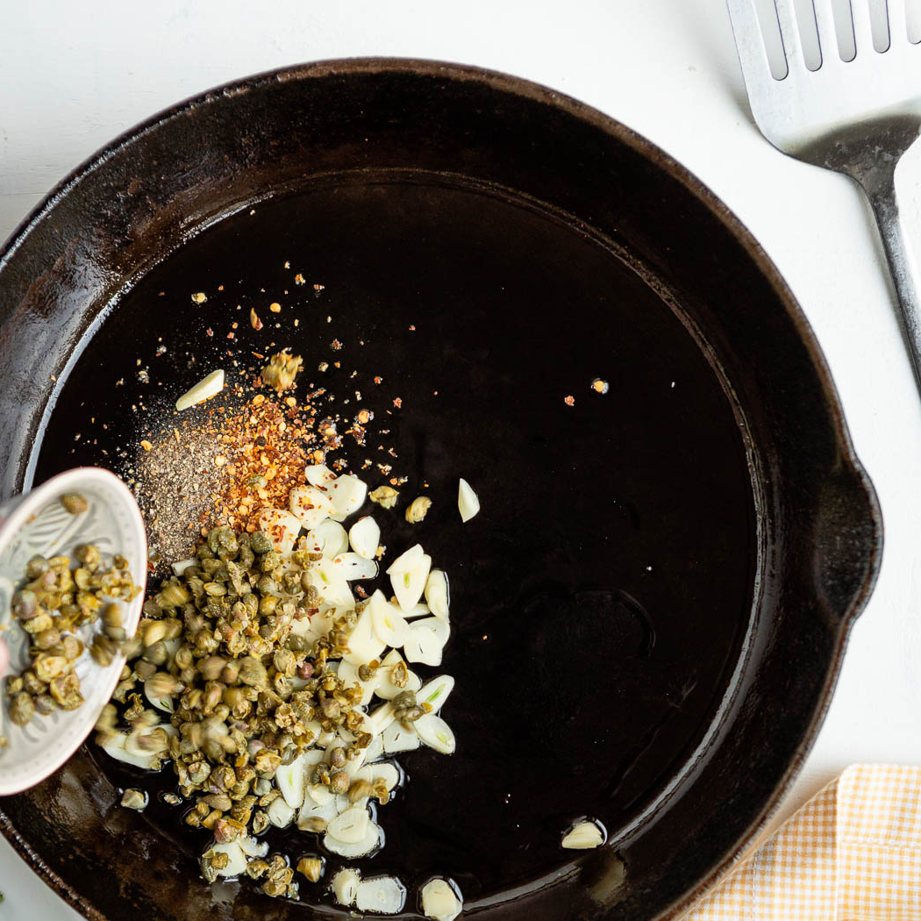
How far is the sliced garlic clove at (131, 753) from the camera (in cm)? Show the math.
Edges: (97, 738), (161, 759)
Real size ≈ 1.9 cm
Size in the image = √((161 - 97)² + (759 - 738)²) = 67 px
Focal length ≈ 2080 px
Distance = focal length · real size / size in the image = 2080 · 1.9 / 67 = 59.0 cm
